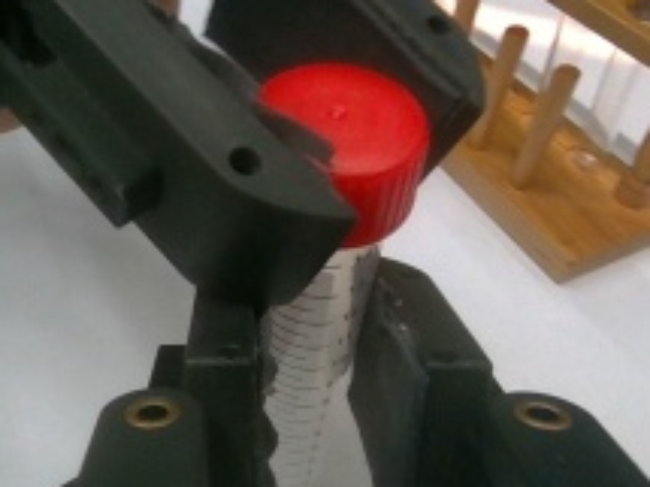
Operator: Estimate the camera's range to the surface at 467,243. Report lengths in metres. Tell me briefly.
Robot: Roughly 0.294 m.
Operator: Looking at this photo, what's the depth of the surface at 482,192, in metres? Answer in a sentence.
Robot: The surface at 482,192 sits about 0.306 m away.
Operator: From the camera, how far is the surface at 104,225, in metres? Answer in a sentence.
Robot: I'd say 0.277 m.
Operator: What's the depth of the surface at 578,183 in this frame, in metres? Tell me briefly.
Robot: About 0.307 m.
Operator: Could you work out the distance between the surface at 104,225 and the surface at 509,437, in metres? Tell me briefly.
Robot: Close to 0.240 m.
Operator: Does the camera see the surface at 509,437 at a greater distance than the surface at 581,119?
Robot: No
